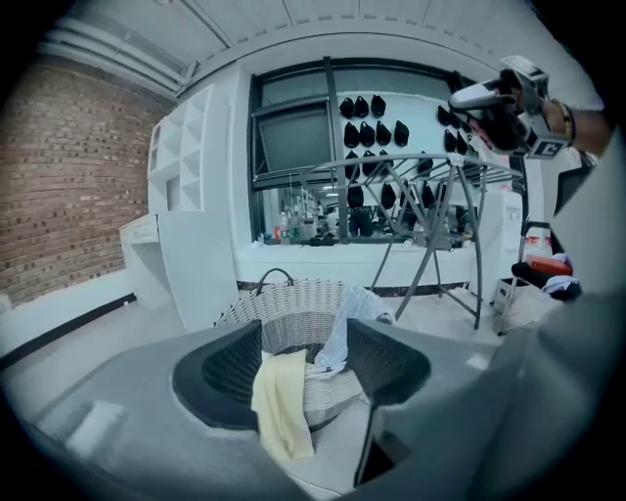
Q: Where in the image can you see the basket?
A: (x=294, y=314)
